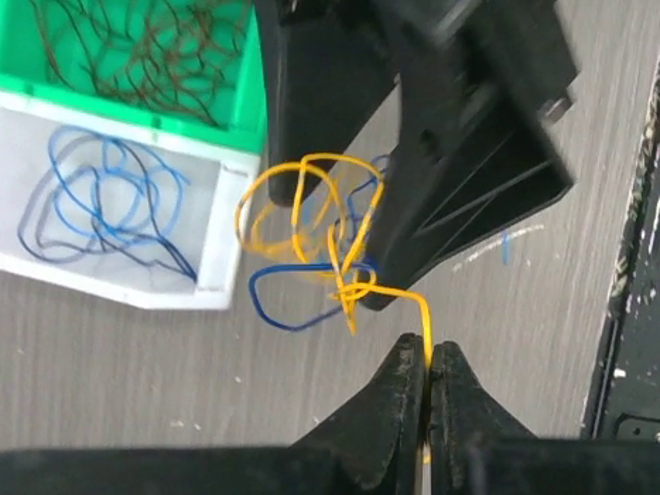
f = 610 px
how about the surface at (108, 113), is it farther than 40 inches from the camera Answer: No.
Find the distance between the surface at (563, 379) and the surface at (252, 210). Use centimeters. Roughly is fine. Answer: Roughly 29 centimeters.
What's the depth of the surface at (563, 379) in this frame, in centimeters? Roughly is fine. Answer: Roughly 47 centimeters.
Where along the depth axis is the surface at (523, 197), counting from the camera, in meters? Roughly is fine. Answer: Roughly 0.19 meters.
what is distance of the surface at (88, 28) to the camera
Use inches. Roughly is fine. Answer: Roughly 20 inches.
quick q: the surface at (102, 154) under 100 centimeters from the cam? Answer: Yes.
